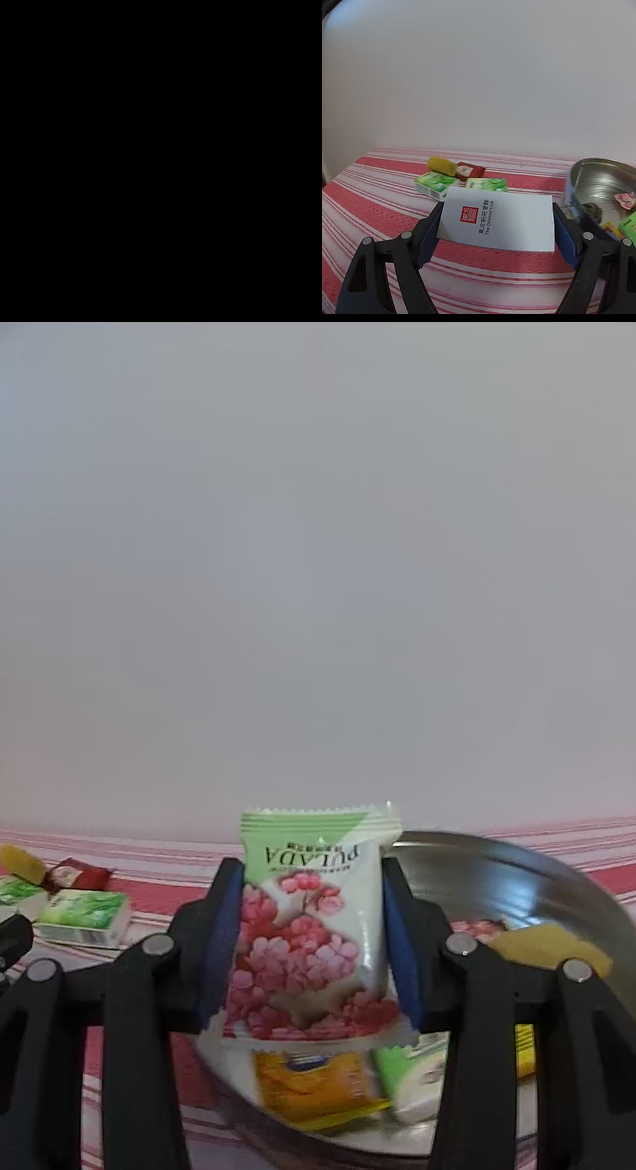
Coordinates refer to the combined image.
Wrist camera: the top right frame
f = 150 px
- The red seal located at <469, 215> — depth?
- 9.5 centimetres
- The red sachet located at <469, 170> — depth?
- 30.8 centimetres
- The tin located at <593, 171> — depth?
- 28.6 centimetres
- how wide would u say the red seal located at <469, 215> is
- 1.1 centimetres
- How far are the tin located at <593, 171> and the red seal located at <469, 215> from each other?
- 30.1 centimetres
